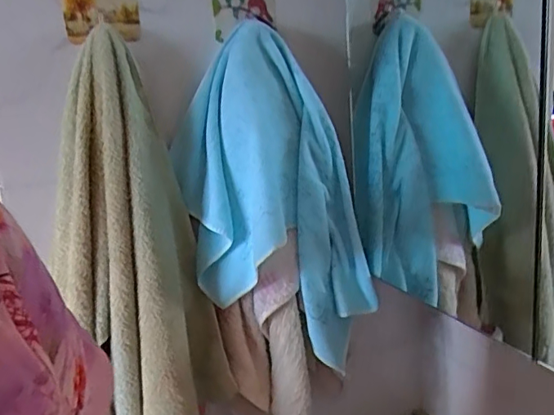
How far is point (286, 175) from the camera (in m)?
0.541
